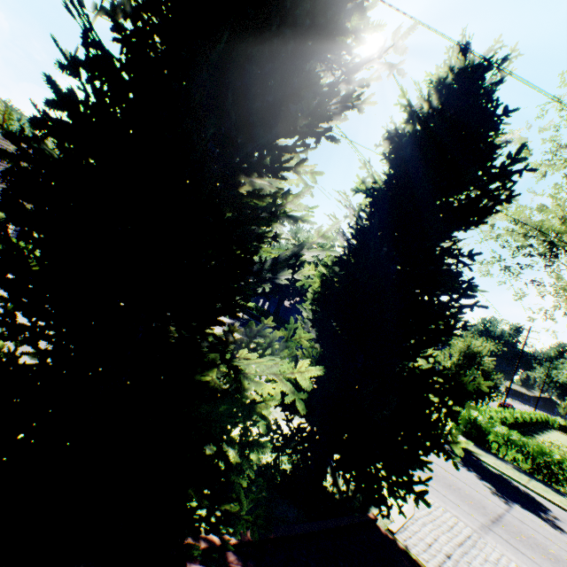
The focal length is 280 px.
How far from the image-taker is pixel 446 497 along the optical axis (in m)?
9.60

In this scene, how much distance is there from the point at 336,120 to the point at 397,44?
1172 millimetres

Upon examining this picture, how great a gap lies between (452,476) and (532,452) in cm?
891

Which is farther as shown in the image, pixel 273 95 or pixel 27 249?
pixel 27 249

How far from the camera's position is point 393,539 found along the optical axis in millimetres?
6555

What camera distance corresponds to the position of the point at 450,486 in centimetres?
1058

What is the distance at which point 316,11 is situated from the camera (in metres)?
2.69

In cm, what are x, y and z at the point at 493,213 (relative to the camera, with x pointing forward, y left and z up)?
(671, -496, 167)

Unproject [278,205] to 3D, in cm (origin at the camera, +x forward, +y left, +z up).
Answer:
(303, 5, 84)

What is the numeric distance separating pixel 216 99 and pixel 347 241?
4.97 meters

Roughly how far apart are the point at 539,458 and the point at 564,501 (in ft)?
10.6

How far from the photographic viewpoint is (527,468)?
16.3 m

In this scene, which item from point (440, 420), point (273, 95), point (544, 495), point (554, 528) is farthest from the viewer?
point (544, 495)

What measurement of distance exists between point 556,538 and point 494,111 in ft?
46.0

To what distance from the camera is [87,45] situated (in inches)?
127

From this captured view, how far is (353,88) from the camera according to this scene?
4.16 metres

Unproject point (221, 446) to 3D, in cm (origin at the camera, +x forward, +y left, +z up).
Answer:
(262, 57, -151)

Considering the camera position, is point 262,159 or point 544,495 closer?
point 262,159

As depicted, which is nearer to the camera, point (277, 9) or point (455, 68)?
point (277, 9)

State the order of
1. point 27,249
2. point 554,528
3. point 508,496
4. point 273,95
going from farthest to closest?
1. point 27,249
2. point 508,496
3. point 554,528
4. point 273,95

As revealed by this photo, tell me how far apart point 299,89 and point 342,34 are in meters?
0.62

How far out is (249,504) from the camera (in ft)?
11.1

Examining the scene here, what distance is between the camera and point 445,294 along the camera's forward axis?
6852 millimetres
